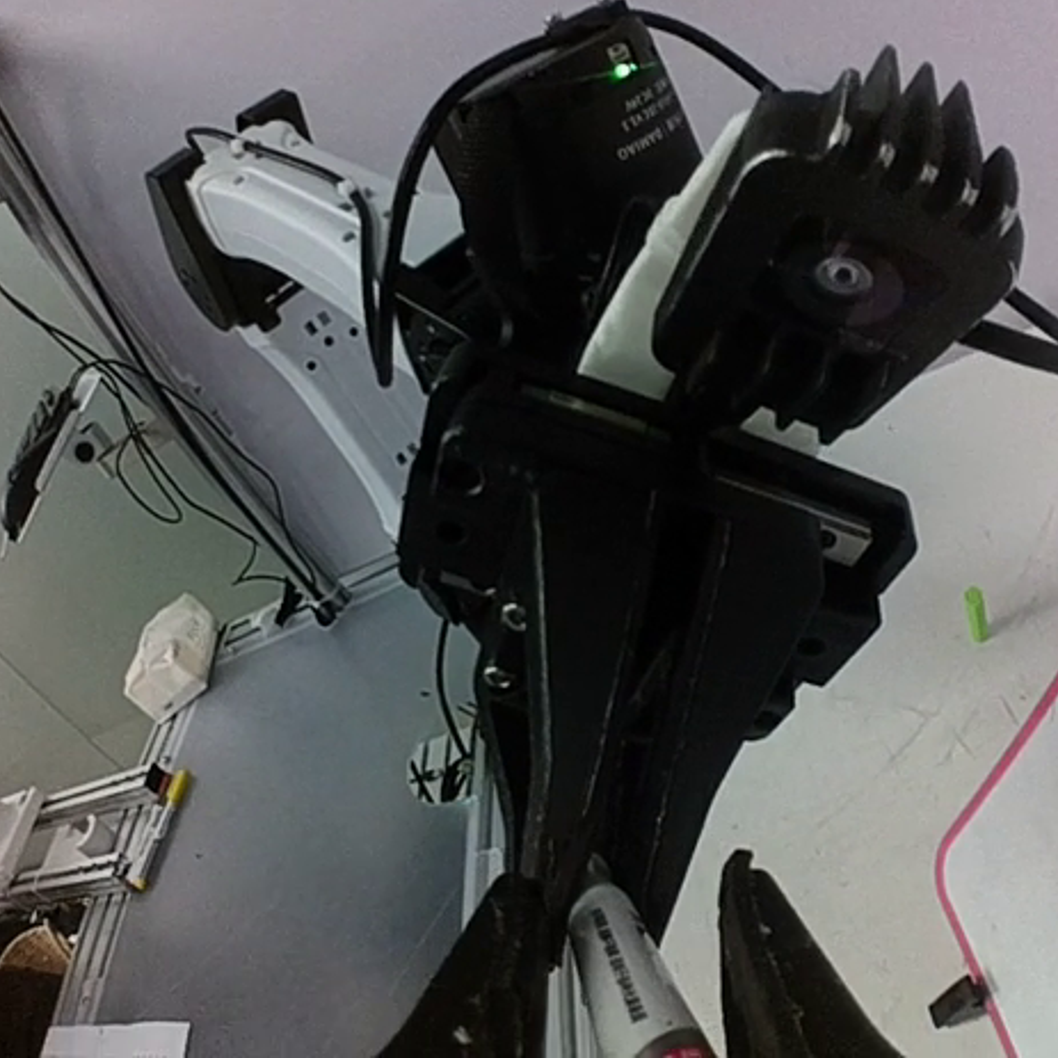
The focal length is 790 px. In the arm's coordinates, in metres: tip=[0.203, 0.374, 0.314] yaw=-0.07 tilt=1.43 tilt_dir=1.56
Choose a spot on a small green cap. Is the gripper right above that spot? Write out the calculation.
Small green cap: pixel (976, 613)
Spot straight below the gripper: (643, 905)
Error right in the picture ≈ 0.112 m
Error up in the picture ≈ 0.279 m
Picture right, in the arm's axes = (cos(yaw), sin(yaw)) = (cos(-0.07), sin(-0.07)) = (0.998, -0.070)
Picture up, in the arm's axes = (-sin(yaw), cos(yaw)) = (0.070, 0.998)
Move = error right × picture right + error up × picture up = 0.112 × (0.998, -0.070) + 0.279 × (0.070, 0.998) = (0.131, 0.271) m
Goal = tip + move = (0.203, 0.374) + (0.131, 0.271) = (0.334, 0.645) m
Length of the move = √(0.131² + 0.271²) = 0.301 m
Lined up (within 0.02 m)? 0.301 ≥ 0.02, so no
